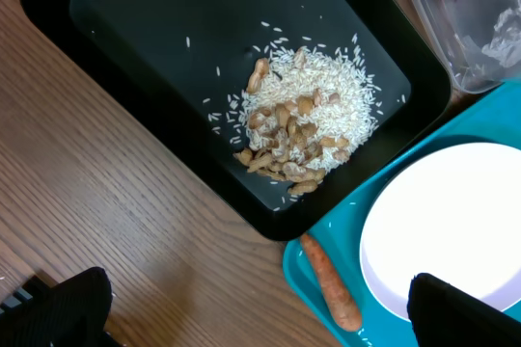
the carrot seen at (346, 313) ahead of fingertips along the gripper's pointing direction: 137 millimeters
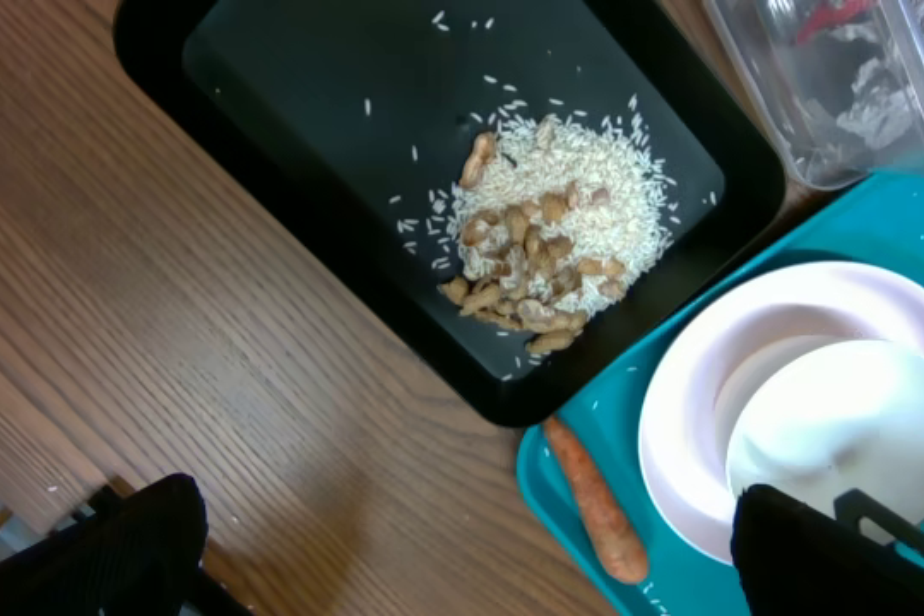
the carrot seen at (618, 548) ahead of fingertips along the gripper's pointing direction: 152 millimeters
